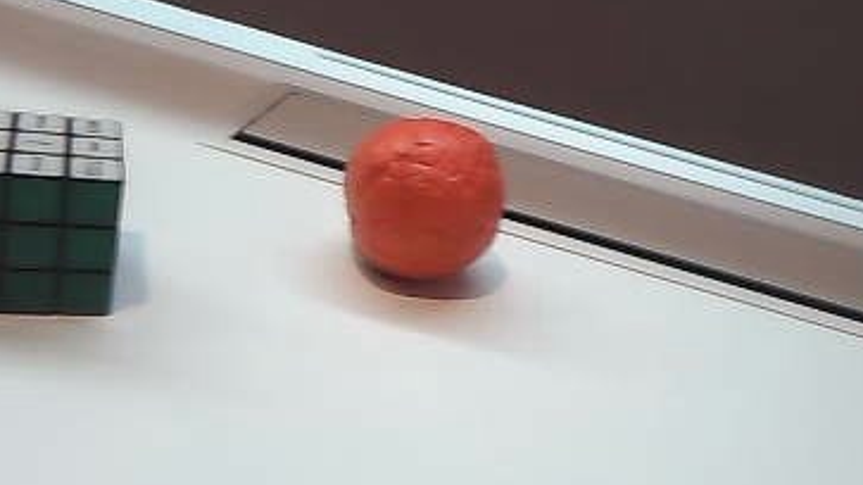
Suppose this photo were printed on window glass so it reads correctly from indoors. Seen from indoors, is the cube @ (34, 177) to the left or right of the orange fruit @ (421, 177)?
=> Left.
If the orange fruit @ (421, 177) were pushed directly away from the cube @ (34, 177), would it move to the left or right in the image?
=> Right.
